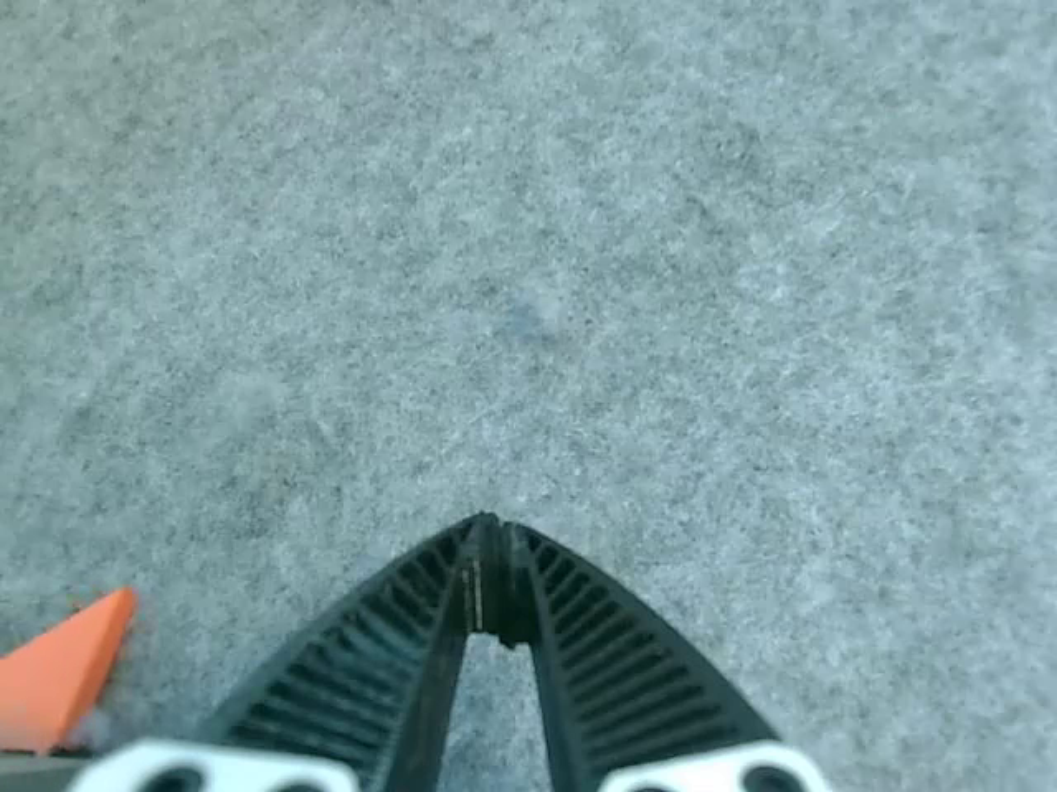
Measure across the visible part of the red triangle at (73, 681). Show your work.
True span ≈ 1.9 cm
Edge pixels: (45, 633), (90, 708)
Span in the image = √((90 − 45)² + (708 − 633)²) = 87 px
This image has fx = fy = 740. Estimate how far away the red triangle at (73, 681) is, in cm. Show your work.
Distance from the camera = focal length × true span ÷ span in the image = 740 × 1.9 ÷ 87 = 16.2 cm
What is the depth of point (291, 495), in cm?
17.8
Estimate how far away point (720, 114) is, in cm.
19.8
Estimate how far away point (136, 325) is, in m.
0.206
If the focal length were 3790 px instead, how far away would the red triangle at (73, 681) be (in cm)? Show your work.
Distance from the camera = focal length × true span ÷ span in the image = 3790 × 1.9 ÷ 87 = 82.8 cm
